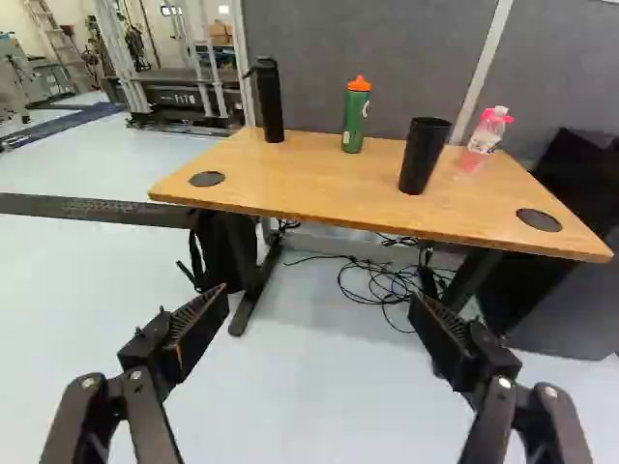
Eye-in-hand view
**Pushing the black cup rightward: does that bring it nearer the image centre?**
no

**If a bug swapped left and right in a detector, which object would it wrongly call the right one, the black cup or the tall black bottle near (265, 68)?**
the tall black bottle

**If you extend the line from the tall black bottle near (265, 68) through the green bottle near (358, 94) beyond the green bottle near (358, 94), does it keep heading left or right horizontally?**
right

